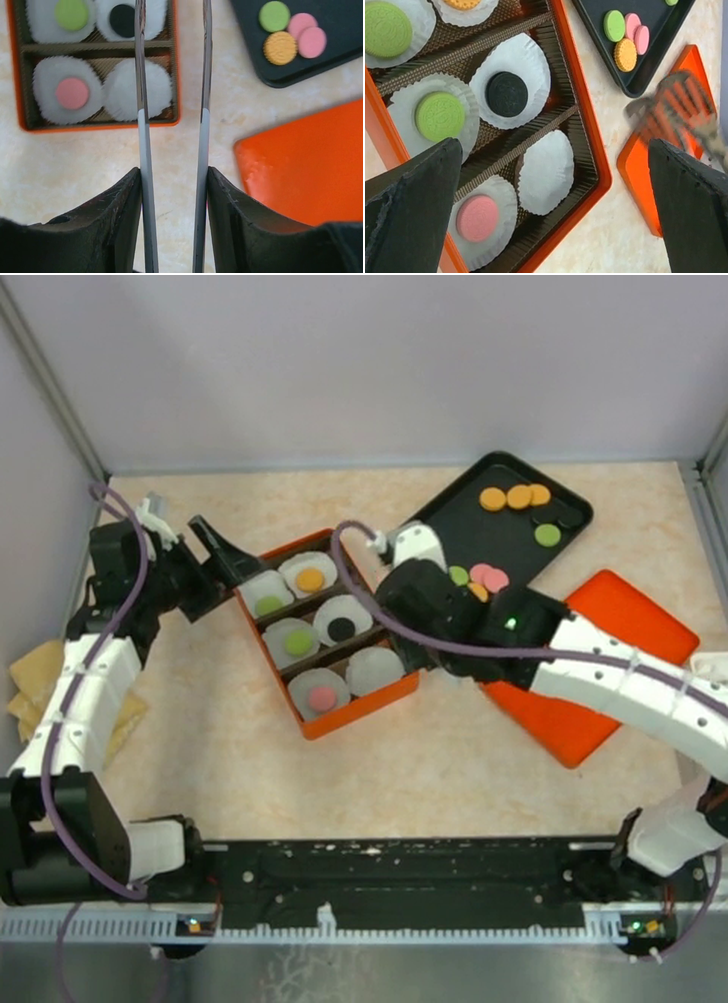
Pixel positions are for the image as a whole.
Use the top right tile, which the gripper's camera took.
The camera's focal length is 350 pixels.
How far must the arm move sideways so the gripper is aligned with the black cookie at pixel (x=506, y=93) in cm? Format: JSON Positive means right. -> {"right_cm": -4.7}
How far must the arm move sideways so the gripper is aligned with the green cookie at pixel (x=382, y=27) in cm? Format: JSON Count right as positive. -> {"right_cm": -13.2}
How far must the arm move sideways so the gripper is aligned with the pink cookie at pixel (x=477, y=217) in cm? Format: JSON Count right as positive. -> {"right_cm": -7.3}
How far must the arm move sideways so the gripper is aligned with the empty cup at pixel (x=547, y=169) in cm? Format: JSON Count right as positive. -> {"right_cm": -0.6}
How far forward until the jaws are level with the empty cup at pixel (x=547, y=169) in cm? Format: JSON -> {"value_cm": 11.4}
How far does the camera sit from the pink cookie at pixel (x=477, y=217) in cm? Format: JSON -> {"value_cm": 33.6}
